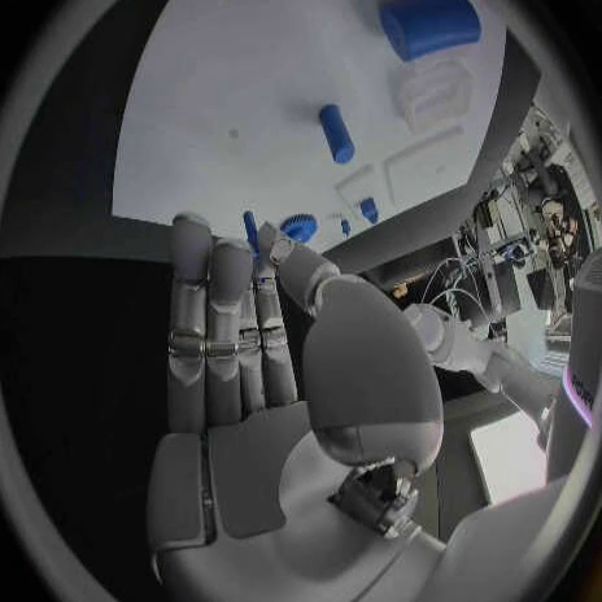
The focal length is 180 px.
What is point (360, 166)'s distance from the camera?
18.1cm

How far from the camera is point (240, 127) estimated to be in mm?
104

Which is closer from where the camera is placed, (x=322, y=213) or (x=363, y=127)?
(x=363, y=127)

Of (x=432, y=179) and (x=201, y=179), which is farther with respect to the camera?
(x=432, y=179)

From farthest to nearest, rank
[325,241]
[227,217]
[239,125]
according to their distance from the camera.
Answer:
1. [325,241]
2. [227,217]
3. [239,125]

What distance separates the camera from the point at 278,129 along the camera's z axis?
0.12 metres

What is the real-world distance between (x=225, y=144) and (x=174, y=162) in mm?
46

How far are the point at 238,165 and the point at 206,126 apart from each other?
4.6 cm

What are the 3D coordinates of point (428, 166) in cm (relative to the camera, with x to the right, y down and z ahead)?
(18.6, -15.6, 18.7)

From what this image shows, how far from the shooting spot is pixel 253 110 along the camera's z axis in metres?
0.10

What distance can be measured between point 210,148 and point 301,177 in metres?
0.10

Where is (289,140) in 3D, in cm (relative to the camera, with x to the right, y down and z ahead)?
(-0.9, -11.2, 12.9)

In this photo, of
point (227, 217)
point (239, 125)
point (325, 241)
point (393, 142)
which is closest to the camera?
point (239, 125)

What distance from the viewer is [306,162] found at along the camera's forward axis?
0.519 ft

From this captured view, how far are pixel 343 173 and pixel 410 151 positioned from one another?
0.297 ft

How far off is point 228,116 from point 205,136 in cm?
2.3

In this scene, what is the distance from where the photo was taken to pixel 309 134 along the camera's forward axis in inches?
4.98

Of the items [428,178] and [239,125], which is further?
[428,178]

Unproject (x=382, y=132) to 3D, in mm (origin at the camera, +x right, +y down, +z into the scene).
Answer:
(83, -137, 136)

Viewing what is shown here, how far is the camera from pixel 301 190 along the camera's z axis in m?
0.20

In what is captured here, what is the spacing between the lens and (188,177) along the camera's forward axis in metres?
0.13

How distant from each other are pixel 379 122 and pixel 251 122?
0.386 feet

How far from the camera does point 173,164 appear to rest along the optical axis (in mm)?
106
